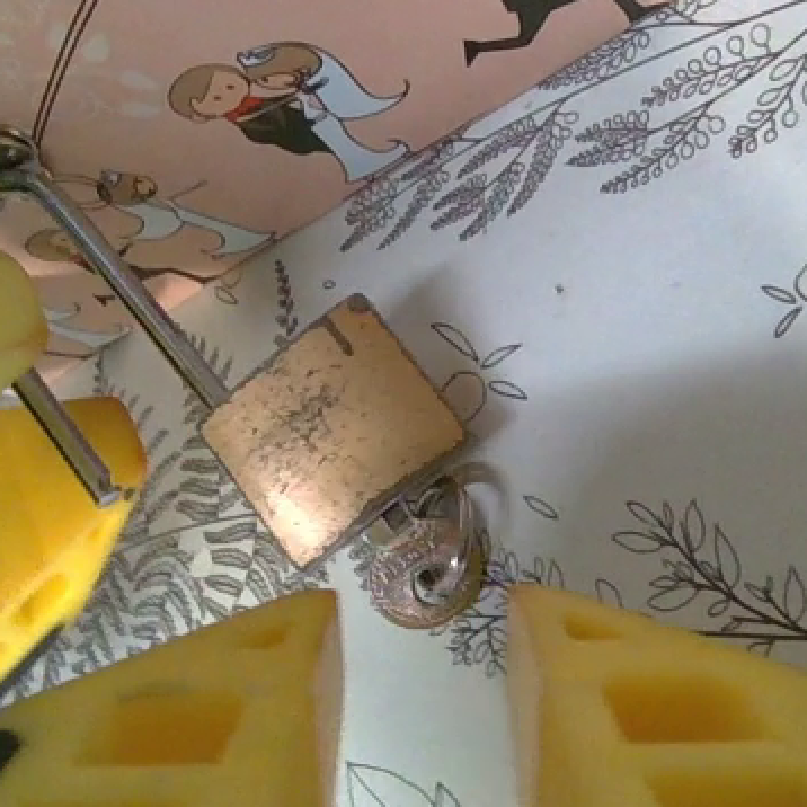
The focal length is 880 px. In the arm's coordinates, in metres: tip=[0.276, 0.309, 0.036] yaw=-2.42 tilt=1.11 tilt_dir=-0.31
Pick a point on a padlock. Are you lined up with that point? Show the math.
Padlock: pixel (330, 424)
Going straight down, the gripper lands at: (551, 644)
Gap right in the image ≈ -0.017 m
Gap up in the image ≈ 0.028 m
Image right, in the arm's axes = (cos(yaw), sin(yaw)) = (cos(-2.42), sin(-2.42)) = (-0.751, -0.661)
Image up, in the arm's axes = (-sin(yaw), cos(yaw)) = (0.661, -0.751)
Move = gap right × image right + gap up × image up = -0.017 × (-0.751, -0.661) + 0.028 × (0.661, -0.751) = (0.031, -0.010) m
New position = tip + move = (0.276, 0.309) + (0.031, -0.010) = (0.307, 0.299) m
Distance to move = √(0.031² + (-0.010)²) = 0.033 m
Lined up (within 0.02 m)? 0.033 ≥ 0.02, so no
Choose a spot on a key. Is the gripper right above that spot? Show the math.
Key: pixel (420, 575)
Going straight down, the gripper lands at: (551, 644)
Gap right in the image ≈ -0.019 m
Gap up in the image ≈ 0.010 m
Image right, in the arm's axes = (cos(yaw), sin(yaw)) = (cos(-2.42), sin(-2.42)) = (-0.751, -0.661)
Image up, in the arm's axes = (-sin(yaw), cos(yaw)) = (0.661, -0.751)
Move = gap right × image right + gap up × image up = -0.019 × (-0.751, -0.661) + 0.010 × (0.661, -0.751) = (0.021, 0.005) m
New position = tip + move = (0.276, 0.309) + (0.021, 0.005) = (0.297, 0.314) m
Distance to move = √(0.021² + 0.005²) = 0.022 m
Lined up (within 0.02 m)? 0.022 ≥ 0.02, so no
